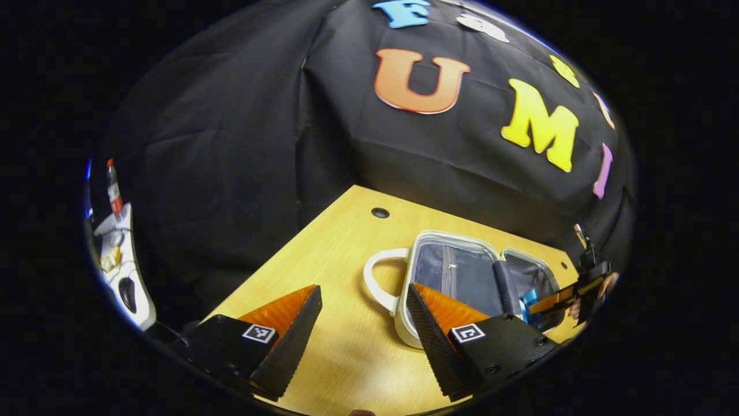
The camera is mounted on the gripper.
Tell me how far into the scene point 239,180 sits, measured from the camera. Approximately 457 mm.
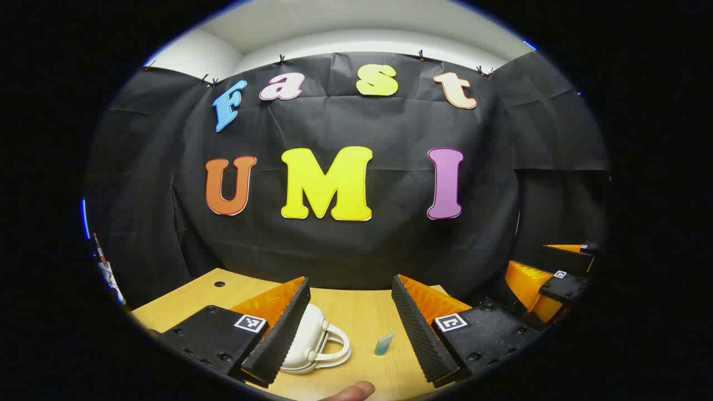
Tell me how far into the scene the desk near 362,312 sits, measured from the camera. Approximately 500 mm.
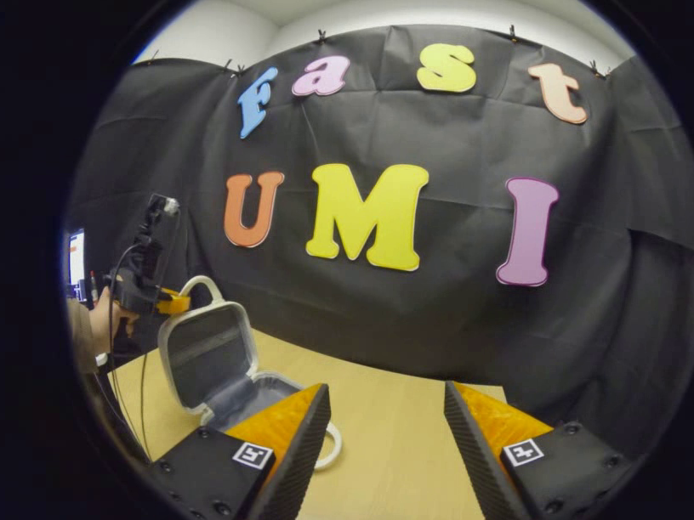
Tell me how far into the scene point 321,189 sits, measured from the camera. Approximately 825 mm.
